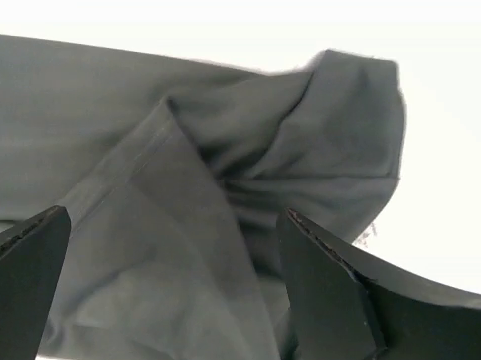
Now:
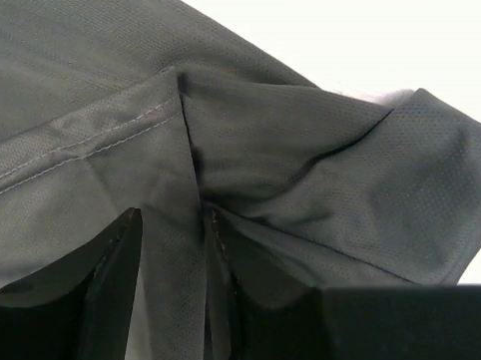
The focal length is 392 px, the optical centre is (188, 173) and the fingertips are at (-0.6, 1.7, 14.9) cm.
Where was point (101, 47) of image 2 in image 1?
[105, 103]
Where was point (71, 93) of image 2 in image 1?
[98, 143]
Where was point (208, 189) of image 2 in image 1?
[217, 170]
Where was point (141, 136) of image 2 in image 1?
[158, 152]
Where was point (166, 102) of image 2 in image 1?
[166, 123]
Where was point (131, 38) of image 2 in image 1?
[124, 89]
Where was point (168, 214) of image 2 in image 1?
[198, 198]
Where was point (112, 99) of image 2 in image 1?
[130, 135]
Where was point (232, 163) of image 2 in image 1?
[225, 146]
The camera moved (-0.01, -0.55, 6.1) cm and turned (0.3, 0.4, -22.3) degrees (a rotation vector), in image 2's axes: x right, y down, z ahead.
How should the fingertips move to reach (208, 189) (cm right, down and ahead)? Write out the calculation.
Same point in image 1: (217, 170)
Lens distortion: small
Without the rotation = (217, 170) rotated by (-0.3, -0.4, 22.3) degrees = (213, 183)
Disparity in y = 183 - 189 = -6 px, too small to triangulate
Depth by eye ≈ 14.3 cm
Right of the camera = (x - centre x) * depth / focal length = (208 - 188) * 14.3 / 392 = 0.7 cm
Down from the camera = (y - centre y) * depth / focal length = (189 - 173) * 14.3 / 392 = 0.6 cm
Offset = (right, down, depth) - fingertips = (0.7, 0.6, 14.3) - (-0.6, 1.7, 14.9) = (1.3, -1.1, -0.6) cm
If I closed now, would that point be between the fingertips? maybe
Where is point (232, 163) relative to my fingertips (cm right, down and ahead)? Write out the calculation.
Same point in image 1: (225, 146)
Lens distortion: small
Without the rotation = (225, 146) rotated by (-0.3, -0.4, 22.3) degrees = (229, 164)
Disparity in x = 229 - 232 = -3 px, too small to triangulate
Depth by eye ≈ 13.7 cm
Right of the camera = (x - centre x) * depth / focal length = (232 - 188) * 13.7 / 392 = 1.5 cm
Down from the camera = (y - centre y) * depth / focal length = (163 - 173) * 13.7 / 392 = -0.3 cm
Offset = (right, down, depth) - fingertips = (1.5, -0.3, 13.7) - (-0.6, 1.7, 14.9) = (2.1, -2.0, -1.2) cm
If I closed now, would that point be between the fingertips? no
